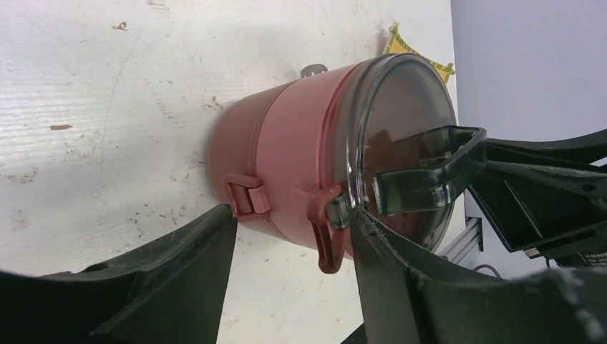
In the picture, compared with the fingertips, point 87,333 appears lower.
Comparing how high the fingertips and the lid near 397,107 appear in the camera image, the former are lower.
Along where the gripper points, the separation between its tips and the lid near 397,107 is 8.3 cm.
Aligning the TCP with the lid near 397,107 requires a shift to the right.
